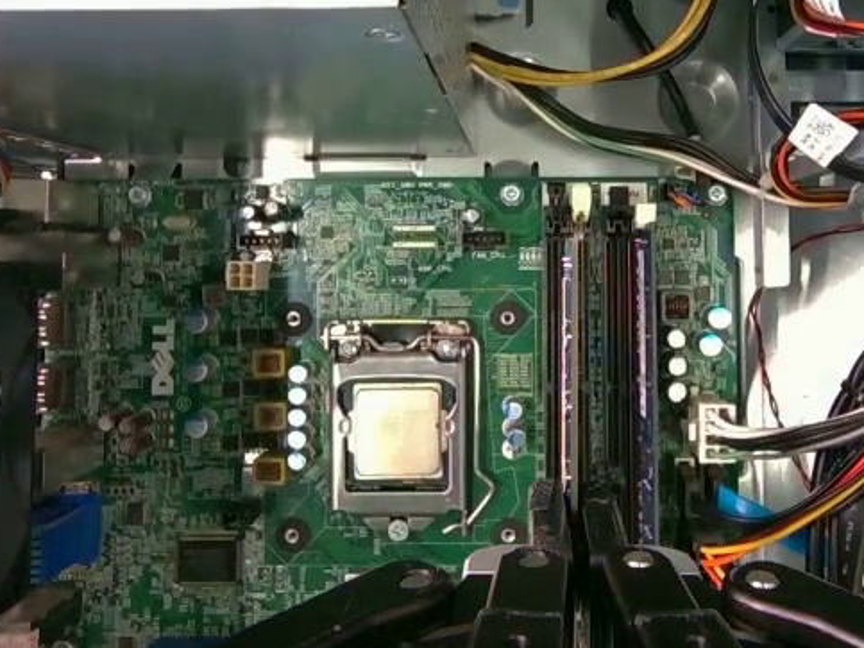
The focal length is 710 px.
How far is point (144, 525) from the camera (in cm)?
24.5
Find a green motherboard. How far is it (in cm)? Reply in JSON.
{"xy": [278, 321], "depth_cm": 24.9}
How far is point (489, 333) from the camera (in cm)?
24.9
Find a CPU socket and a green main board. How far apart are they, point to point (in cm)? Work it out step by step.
CPU socket: at (401, 385), depth ≈ 24.3 cm
Green main board: at (186, 487), depth ≈ 24.6 cm
Offset across the image ≈ 8.4 cm
Depth offset = 24.6 − 24.3 = 0.3 cm
Distance = √(offset across the image² + depth offset²) = √(8.4² + 0.3²) = 8.4 cm
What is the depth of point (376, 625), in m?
0.091
